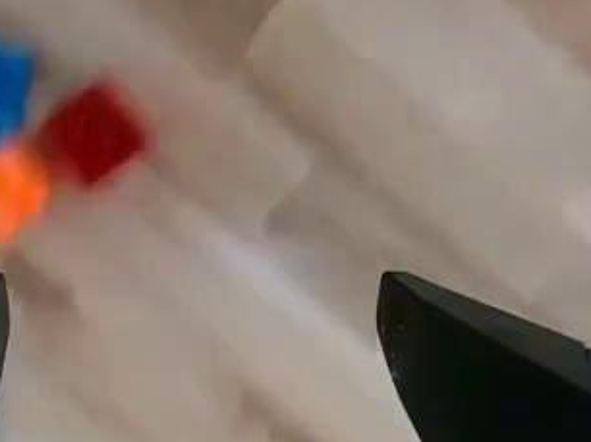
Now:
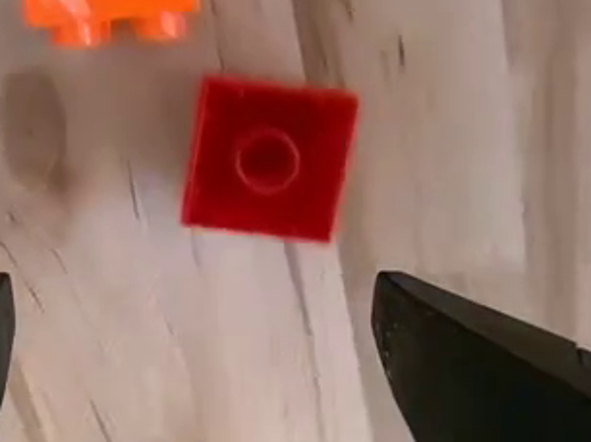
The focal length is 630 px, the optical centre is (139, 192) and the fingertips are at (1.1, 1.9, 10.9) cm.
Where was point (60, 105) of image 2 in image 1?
[32, 268]
